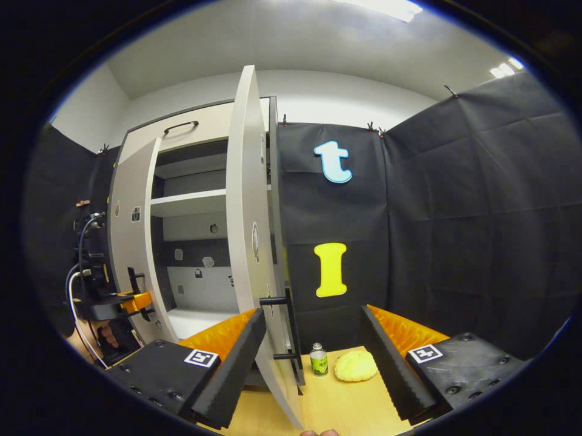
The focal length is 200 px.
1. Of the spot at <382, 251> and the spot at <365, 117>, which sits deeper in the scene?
spot at <365, 117>
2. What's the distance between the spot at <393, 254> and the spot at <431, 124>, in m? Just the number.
0.819
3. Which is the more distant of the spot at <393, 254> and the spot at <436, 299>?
spot at <393, 254>
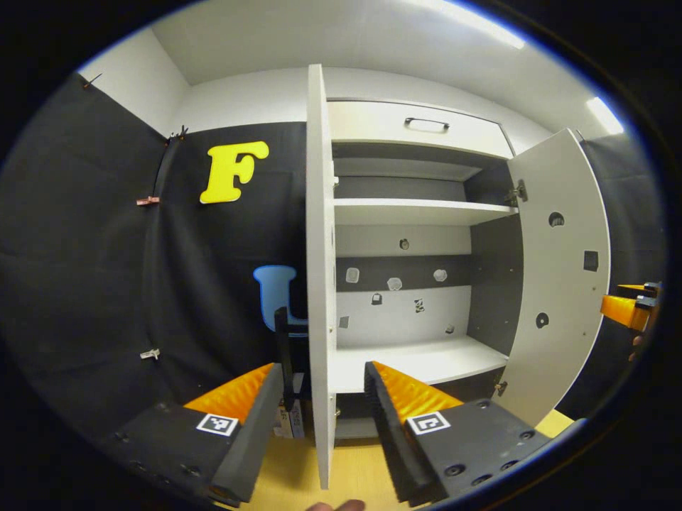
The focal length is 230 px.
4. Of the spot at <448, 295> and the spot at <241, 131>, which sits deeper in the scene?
spot at <241, 131>
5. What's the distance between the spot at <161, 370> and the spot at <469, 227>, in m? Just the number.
1.322
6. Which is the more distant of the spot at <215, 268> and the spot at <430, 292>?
spot at <215, 268>
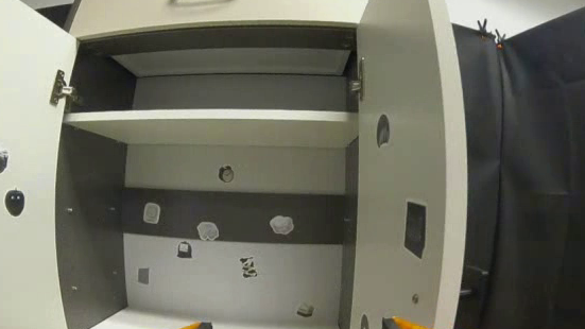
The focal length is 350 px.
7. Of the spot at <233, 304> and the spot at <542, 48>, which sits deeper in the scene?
spot at <542, 48>
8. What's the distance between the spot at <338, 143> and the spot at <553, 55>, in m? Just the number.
0.886
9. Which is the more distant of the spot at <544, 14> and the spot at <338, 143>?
spot at <544, 14>
